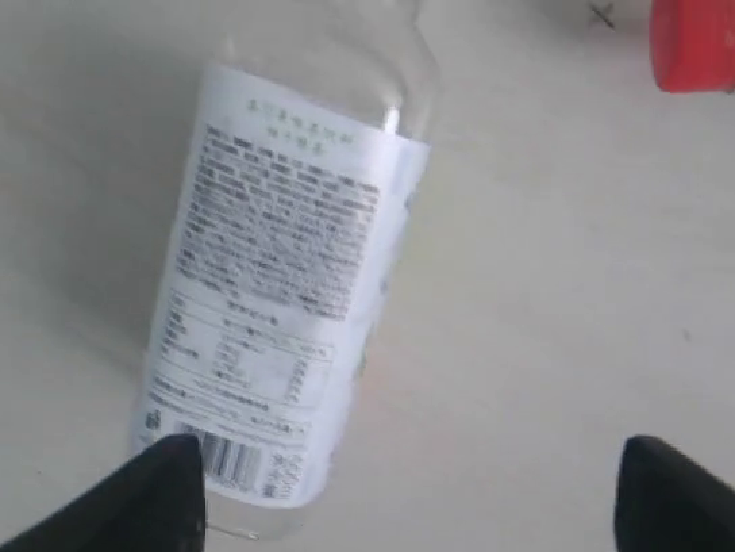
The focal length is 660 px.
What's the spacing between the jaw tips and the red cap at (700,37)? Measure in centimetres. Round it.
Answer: 13
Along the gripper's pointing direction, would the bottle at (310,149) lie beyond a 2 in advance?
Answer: yes
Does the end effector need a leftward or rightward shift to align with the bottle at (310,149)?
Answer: left
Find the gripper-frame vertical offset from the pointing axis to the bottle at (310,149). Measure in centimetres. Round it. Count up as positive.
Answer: 5
